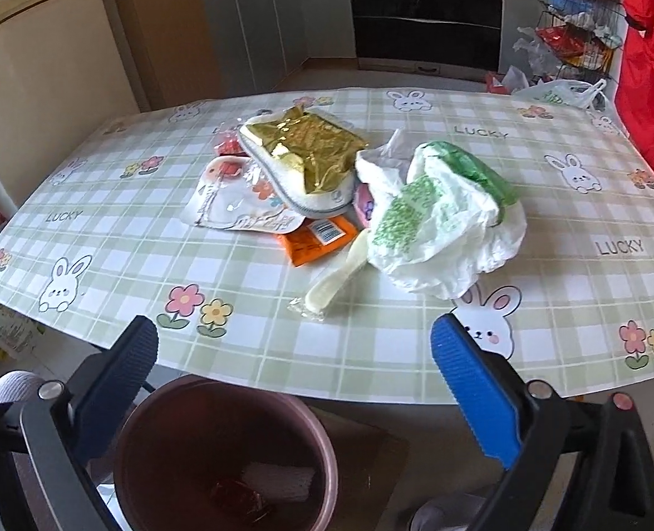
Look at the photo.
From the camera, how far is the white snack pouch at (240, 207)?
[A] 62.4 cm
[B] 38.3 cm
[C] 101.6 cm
B
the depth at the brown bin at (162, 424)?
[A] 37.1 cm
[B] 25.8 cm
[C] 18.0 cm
A
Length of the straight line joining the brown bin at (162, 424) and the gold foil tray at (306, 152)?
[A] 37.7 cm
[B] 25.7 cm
A
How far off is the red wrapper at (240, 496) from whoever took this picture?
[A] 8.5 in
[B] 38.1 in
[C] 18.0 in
C
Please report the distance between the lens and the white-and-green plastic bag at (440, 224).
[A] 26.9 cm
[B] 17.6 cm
A
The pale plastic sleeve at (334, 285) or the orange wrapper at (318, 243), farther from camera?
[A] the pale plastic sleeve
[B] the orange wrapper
B
